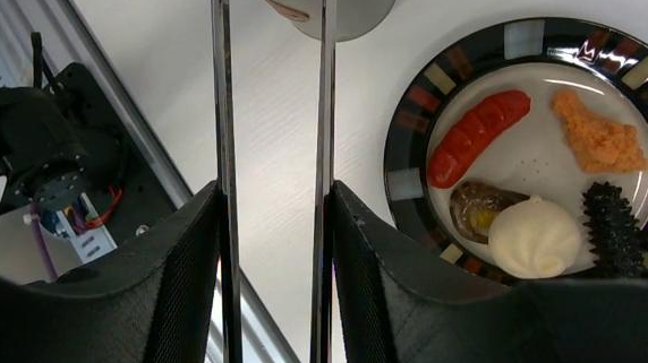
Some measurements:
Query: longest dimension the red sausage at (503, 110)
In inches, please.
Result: Approx. 3.7 inches
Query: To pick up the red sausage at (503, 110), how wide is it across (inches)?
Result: Approx. 1.1 inches
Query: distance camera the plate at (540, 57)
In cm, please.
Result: Approx. 32.9 centimeters
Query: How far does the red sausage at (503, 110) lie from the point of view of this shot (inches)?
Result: Approx. 12.7 inches
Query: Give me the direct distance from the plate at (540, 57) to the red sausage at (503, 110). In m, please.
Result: Approx. 0.052 meters
